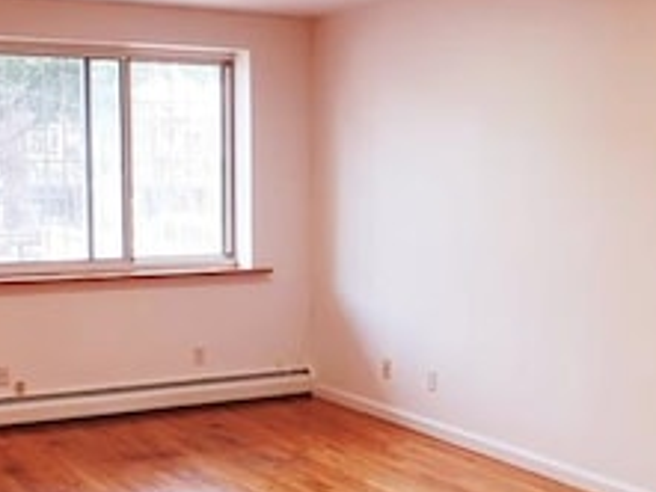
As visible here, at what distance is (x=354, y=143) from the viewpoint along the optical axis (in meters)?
5.95

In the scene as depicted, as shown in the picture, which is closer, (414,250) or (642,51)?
(642,51)

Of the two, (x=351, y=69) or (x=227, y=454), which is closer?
(x=227, y=454)

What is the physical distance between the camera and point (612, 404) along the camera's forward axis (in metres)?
4.49

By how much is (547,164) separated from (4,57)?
108 inches

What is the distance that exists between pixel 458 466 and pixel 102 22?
9.32 feet

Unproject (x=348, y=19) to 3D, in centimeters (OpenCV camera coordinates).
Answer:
(9, -121, 593)

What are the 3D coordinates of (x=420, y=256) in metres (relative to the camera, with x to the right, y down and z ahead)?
(0.44, 0.06, 5.52)

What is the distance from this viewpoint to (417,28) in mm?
5413

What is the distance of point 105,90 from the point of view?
578 centimetres

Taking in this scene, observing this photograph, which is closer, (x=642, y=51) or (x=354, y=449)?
(x=642, y=51)

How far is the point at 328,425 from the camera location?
565 centimetres

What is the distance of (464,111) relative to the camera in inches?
203

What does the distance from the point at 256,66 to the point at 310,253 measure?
1.12m

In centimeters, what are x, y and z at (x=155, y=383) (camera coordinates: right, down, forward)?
(-95, 76, 586)

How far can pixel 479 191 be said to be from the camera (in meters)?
5.12

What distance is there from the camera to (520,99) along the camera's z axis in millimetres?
4862

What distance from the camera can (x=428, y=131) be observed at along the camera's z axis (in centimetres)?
540

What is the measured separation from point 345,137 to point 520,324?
1629 mm

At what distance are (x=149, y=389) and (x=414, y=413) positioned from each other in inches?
56.3

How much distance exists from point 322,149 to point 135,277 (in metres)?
1.32
